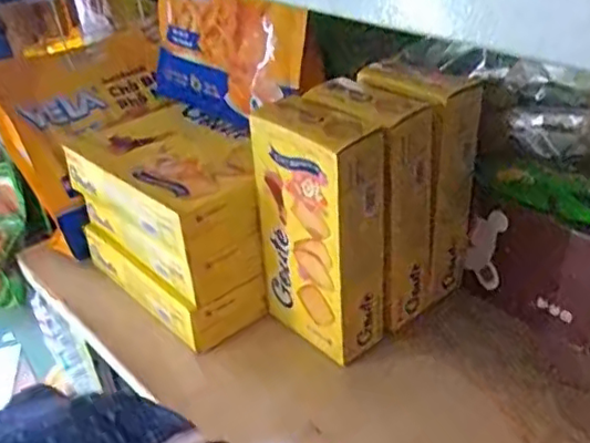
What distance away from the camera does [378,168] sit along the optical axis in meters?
0.57

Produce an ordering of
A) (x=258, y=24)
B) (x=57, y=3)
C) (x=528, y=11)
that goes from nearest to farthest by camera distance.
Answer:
(x=528, y=11)
(x=258, y=24)
(x=57, y=3)

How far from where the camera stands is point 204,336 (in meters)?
0.69

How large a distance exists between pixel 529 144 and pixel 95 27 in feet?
2.88

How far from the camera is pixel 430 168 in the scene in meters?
0.62

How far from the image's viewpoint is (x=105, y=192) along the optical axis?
0.70 meters

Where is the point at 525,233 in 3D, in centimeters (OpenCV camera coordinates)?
(22.5, 1.1, 66.4)

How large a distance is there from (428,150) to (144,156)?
1.013ft

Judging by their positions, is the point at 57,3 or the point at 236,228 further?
the point at 57,3

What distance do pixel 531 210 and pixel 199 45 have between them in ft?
1.37

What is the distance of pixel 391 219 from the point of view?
60.9cm

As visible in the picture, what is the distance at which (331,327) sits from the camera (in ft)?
2.09

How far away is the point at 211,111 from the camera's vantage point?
0.81 m

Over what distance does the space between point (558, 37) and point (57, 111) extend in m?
0.80

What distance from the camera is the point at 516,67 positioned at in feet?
2.11

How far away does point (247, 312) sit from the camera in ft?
2.31

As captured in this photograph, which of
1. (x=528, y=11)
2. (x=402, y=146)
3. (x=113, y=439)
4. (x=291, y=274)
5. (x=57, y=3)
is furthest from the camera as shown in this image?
(x=57, y=3)

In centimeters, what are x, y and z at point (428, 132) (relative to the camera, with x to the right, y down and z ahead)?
(11.8, -7.8, 60.2)

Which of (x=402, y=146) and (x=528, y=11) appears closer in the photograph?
(x=528, y=11)

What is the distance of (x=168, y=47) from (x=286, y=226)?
0.34 meters

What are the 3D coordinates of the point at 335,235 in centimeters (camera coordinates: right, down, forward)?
(3.5, 1.2, 58.0)

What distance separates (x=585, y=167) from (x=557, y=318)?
0.15m
